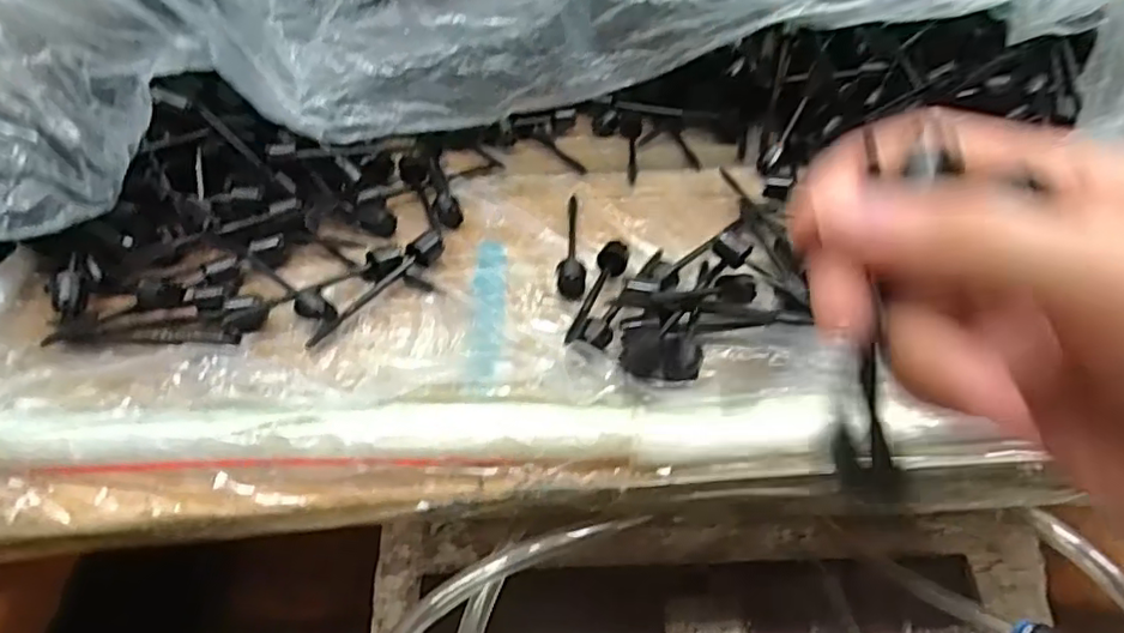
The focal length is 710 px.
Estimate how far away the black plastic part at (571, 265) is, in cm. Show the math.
Opposite edges: (572, 194), (571, 300)
Real size ≈ 5.5 cm
Size in the image = √((572 - 571)² + (300 - 194)²) = 106 px
Distance from the camera = focal length × real size / size in the image = 710 × 5.5 / 106 = 36.8 cm
